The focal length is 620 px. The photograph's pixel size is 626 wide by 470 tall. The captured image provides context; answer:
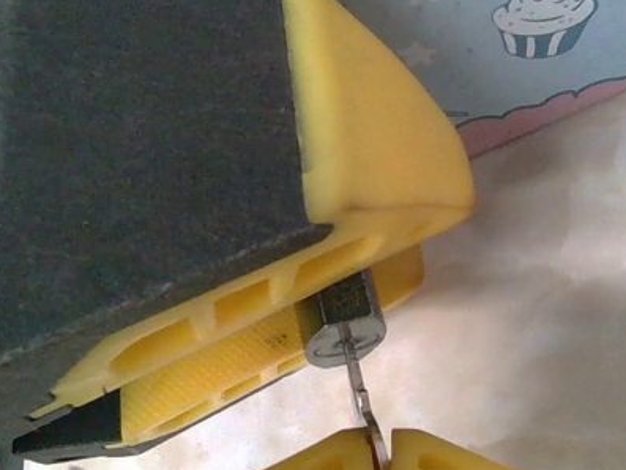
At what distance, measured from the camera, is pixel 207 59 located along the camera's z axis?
7.3 centimetres

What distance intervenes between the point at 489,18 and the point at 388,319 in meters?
0.071

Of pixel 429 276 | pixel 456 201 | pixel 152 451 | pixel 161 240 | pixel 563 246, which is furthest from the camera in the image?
pixel 152 451

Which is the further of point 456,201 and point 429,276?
point 429,276

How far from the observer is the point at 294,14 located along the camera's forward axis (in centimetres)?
7.9

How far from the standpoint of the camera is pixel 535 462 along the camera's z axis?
0.356 feet

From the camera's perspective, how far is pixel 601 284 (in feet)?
0.363

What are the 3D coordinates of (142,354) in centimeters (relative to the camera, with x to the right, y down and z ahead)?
(-2.0, 1.4, 7.7)

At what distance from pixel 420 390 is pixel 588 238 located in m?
0.047

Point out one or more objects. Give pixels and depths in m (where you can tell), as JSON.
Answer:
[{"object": "padlock", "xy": [344, 320], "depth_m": 0.095}, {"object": "key", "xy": [363, 409]}]

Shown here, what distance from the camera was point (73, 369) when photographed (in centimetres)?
6.8

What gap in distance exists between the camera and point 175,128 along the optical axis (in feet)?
0.227

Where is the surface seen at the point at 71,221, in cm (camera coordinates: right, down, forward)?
(-2.3, -0.1, 6.3)

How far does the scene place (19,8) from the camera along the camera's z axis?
6.9cm

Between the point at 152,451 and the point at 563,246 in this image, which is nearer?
the point at 563,246

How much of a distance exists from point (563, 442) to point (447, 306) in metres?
0.038

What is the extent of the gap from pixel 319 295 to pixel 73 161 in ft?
0.140

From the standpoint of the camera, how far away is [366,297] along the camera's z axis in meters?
0.095
